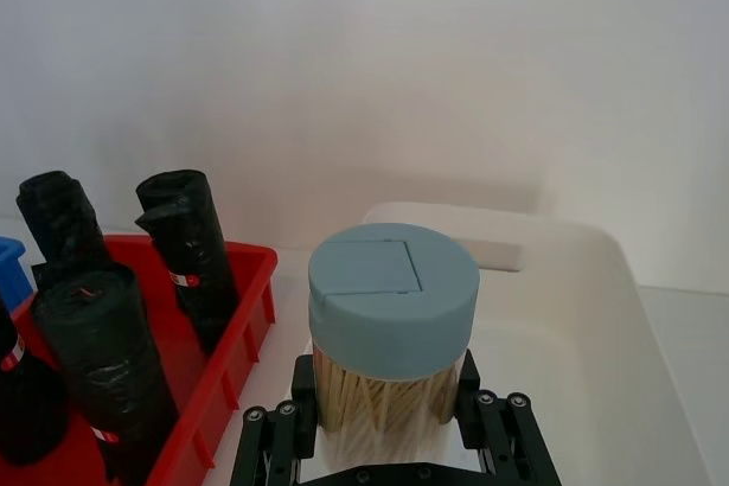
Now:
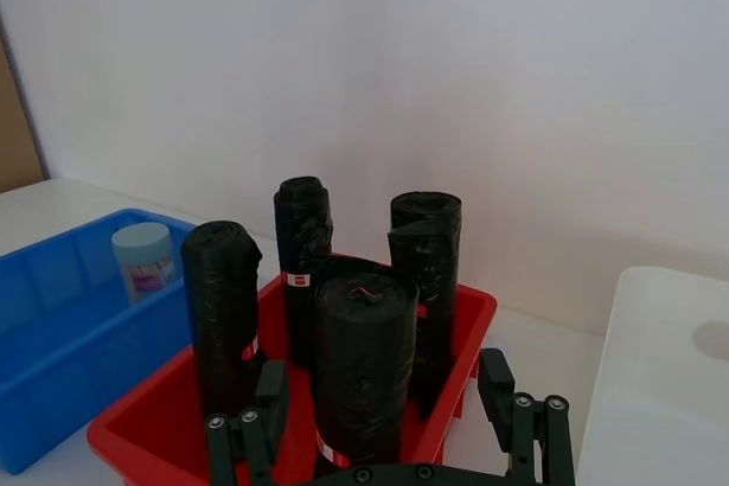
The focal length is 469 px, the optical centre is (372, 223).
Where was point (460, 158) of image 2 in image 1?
[232, 120]
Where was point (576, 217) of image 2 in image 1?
[345, 162]
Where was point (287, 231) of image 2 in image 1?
[41, 231]
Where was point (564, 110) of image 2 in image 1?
[311, 67]
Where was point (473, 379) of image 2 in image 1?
[272, 324]
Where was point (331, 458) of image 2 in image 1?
[102, 437]
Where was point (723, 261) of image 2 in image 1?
[460, 183]
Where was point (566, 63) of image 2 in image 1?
[301, 22]
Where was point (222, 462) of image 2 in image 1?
on the gripper
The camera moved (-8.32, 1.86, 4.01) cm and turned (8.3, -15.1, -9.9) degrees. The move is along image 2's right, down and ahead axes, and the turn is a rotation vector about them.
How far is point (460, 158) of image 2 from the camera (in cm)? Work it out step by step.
Same point in image 1: (232, 120)
Lens distortion: small
Without the rotation = (232, 120) rotated by (-8.3, 15.1, 9.9) degrees = (374, 181)
Parallax in x = 374 - 460 = -86 px
Pixels from centre = 374 - 372 = 2 px
Depth = (focal length * move right - pixels from centre * move ahead) / parallax = (469 * (-8.32) - 2 * 4.01) / (-86) = (-3902.08 - 8.02) / (-86) = -3910.1 / (-86) = 45.5 cm
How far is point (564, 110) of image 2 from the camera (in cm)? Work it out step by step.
Same point in image 1: (311, 67)
Lens distortion: small
Without the rotation = (311, 67) rotated by (-8.3, 15.1, 9.9) degrees = (456, 141)
Parallax in x = 456 - 564 = -108 px
Pixels from centre = 456 - 372 = 84 px
Depth = (focal length * move right - pixels from centre * move ahead) / parallax = (469 * (-8.32) - 84 * 4.01) / (-108) = (-3902.08 - 336.84) / (-108) = -4238.92 / (-108) = 39.2 cm
